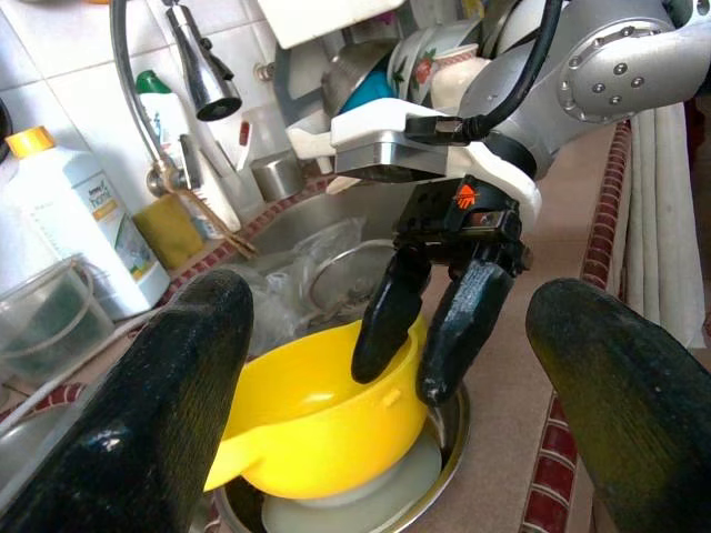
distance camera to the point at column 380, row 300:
0.233m.
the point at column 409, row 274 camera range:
0.237m.
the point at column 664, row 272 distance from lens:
0.804m.
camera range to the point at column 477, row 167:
0.199m.
